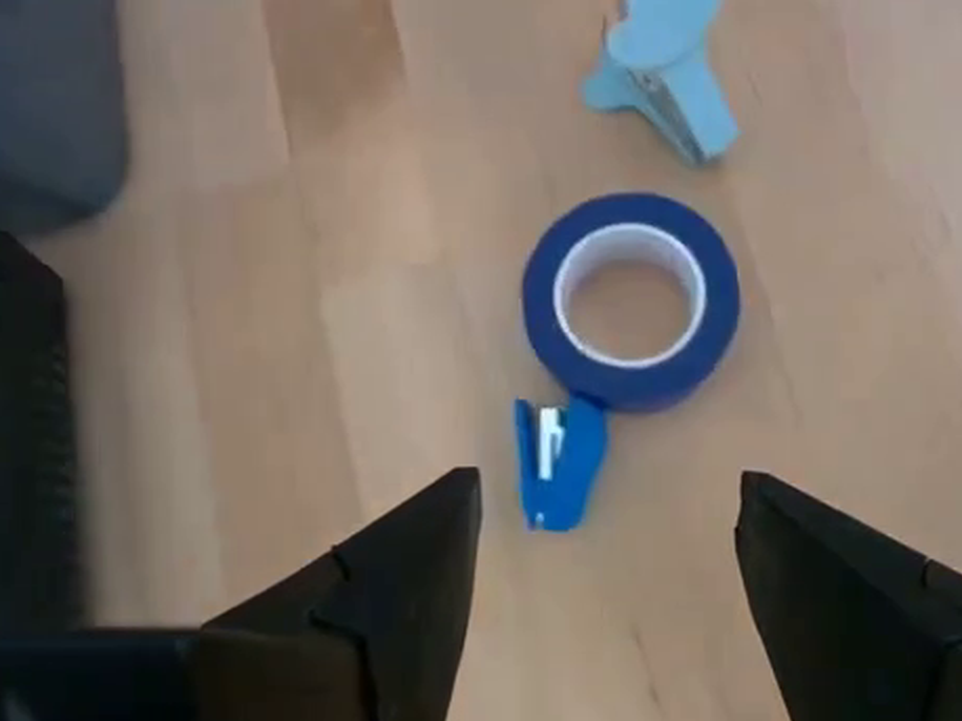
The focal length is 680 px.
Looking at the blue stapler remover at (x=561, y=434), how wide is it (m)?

Around 0.024m.

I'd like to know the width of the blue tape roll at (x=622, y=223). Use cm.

Around 6.0cm.

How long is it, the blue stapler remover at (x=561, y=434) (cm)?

Around 3.6cm.

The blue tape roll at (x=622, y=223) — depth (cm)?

Around 19.6cm.

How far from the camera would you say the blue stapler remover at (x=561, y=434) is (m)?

Around 0.201m.

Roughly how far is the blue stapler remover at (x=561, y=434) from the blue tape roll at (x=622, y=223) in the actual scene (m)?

Around 0.063m.

